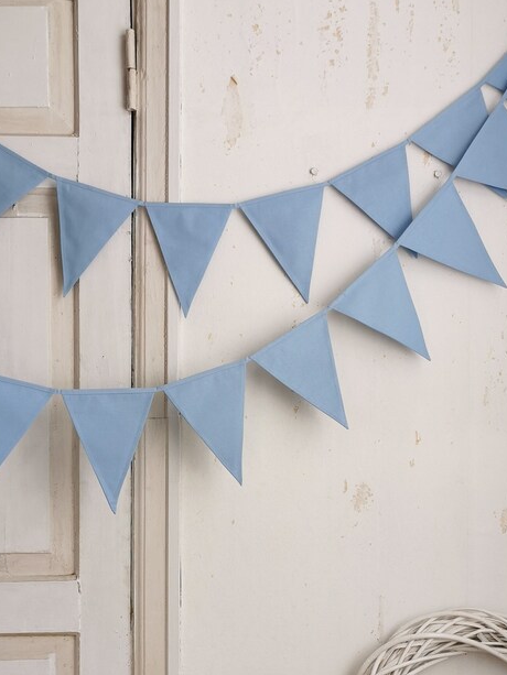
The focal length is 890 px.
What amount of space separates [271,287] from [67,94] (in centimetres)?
56

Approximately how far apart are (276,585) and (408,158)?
0.90 metres

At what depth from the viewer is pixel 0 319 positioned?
69.5 inches

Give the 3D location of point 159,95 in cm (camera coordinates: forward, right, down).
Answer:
(180, -19, -47)

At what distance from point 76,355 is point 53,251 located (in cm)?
21

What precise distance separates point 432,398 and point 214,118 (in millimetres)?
710

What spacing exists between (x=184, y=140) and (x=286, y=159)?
0.20m

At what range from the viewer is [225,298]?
1.79m

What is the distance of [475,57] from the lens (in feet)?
6.09

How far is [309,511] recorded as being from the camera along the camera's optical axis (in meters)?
1.77

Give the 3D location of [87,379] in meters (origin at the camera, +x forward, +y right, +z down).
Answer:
(1.75, -0.33, 0.08)

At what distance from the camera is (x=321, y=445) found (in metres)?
1.78

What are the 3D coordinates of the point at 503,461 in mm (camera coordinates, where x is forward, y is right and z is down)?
(1807, 510, 255)

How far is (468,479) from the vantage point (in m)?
1.80

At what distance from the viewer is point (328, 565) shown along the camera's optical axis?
1767 mm

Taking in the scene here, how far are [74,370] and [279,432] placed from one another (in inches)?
16.8

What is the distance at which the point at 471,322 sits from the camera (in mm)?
1822

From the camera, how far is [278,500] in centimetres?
177
